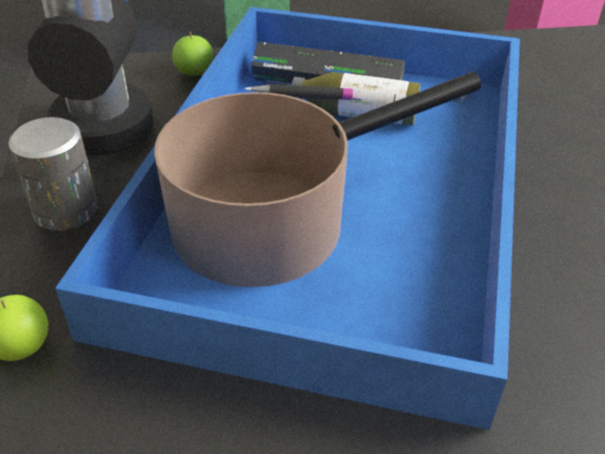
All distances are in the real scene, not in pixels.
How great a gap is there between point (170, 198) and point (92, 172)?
22.6cm

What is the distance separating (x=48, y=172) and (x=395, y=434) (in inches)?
17.43

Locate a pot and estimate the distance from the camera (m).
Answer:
[265, 169], 0.865 m

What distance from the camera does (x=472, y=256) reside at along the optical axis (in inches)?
30.22

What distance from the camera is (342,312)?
70.5 cm

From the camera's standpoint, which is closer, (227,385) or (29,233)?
(227,385)

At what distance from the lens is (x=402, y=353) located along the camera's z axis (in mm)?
579

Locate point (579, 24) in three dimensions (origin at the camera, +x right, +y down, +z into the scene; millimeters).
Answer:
(839, -613, 2110)

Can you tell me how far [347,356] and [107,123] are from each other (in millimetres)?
485

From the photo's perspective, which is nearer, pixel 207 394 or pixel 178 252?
pixel 207 394

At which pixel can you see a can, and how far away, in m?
[54,172], 0.739 m

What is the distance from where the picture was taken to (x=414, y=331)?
68.8 centimetres

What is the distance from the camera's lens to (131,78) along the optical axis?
1.048m

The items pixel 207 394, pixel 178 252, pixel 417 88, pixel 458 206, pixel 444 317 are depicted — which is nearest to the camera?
pixel 207 394

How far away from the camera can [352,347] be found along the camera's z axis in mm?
583

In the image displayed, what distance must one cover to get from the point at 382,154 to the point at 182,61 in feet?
1.100

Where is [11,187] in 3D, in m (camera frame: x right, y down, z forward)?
(-0.357, -0.049, 0.854)

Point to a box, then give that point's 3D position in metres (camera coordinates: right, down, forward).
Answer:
[318,63], at (0.022, -0.233, 0.996)

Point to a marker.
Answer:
(305,91)

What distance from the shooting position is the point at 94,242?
0.675 meters

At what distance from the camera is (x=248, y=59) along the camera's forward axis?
1.056m
